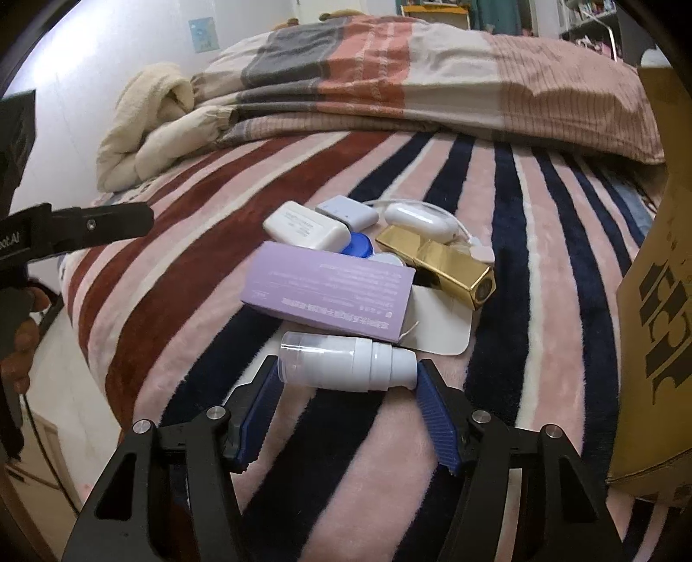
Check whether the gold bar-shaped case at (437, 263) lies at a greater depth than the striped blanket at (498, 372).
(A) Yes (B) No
A
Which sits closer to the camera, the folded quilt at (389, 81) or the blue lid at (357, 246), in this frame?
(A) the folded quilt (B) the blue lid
B
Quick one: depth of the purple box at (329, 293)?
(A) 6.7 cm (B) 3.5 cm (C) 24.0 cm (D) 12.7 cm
D
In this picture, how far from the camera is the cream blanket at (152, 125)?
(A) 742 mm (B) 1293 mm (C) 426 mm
C
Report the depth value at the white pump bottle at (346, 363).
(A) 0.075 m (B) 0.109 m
B
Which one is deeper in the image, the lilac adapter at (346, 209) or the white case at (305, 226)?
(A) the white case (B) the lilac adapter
B
